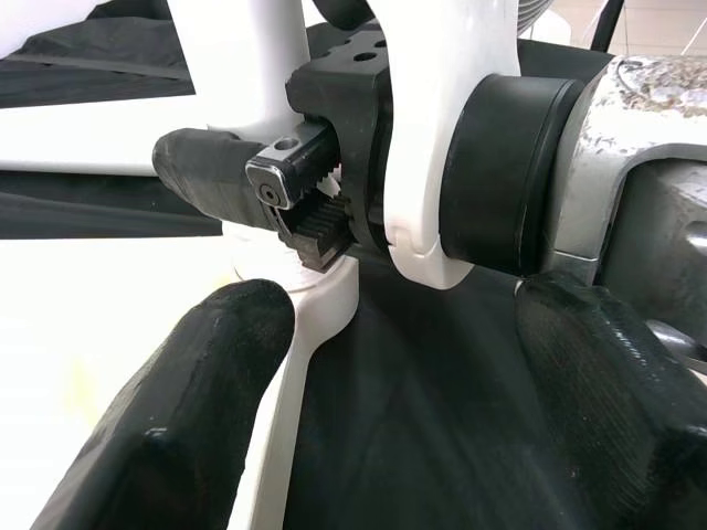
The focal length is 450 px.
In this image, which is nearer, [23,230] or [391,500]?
[391,500]

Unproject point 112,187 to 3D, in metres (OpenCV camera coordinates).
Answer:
(-0.159, -0.049, 0.292)

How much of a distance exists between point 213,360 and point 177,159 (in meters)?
0.091

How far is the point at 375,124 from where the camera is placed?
97 millimetres

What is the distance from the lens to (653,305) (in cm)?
8.1

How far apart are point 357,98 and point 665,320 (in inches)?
2.94

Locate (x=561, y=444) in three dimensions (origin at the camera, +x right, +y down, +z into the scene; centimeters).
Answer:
(3.6, 3.2, 7.7)

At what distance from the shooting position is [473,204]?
0.094 m

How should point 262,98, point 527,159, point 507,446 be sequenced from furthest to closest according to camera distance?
1. point 507,446
2. point 262,98
3. point 527,159

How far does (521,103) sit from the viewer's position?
3.59 inches

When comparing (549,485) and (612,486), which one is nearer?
(612,486)

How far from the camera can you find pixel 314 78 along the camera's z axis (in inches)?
4.11

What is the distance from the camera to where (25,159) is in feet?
0.989

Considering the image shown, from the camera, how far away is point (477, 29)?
92 mm

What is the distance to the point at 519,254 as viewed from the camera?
9.4 cm

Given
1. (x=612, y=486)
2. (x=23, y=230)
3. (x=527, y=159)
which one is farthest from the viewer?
(x=23, y=230)

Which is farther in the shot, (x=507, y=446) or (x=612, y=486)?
(x=507, y=446)

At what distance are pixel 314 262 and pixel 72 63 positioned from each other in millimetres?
468

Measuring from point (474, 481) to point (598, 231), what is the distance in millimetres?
114

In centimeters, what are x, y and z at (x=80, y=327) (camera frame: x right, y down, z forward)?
(-12.1, 2.9, 19.6)

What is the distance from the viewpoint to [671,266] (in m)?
0.077

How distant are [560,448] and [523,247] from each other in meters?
0.039
